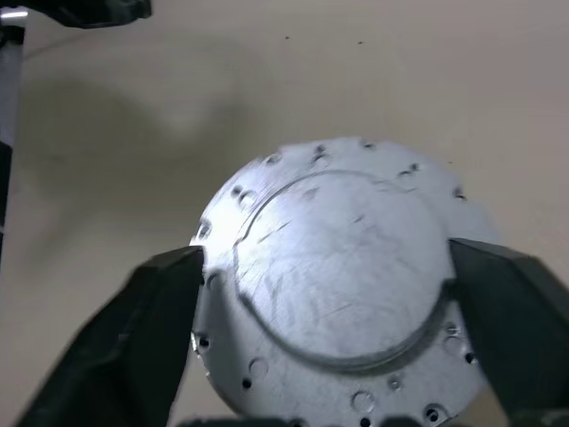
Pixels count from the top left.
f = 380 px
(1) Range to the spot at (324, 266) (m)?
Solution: 0.092 m.
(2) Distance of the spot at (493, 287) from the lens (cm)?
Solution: 7.8 cm.
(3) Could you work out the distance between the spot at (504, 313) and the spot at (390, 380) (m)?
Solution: 0.028 m.
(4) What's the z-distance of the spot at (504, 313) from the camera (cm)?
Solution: 7.5 cm.
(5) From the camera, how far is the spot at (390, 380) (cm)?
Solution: 8.2 cm.
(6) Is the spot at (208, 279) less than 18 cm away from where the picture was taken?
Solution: Yes.
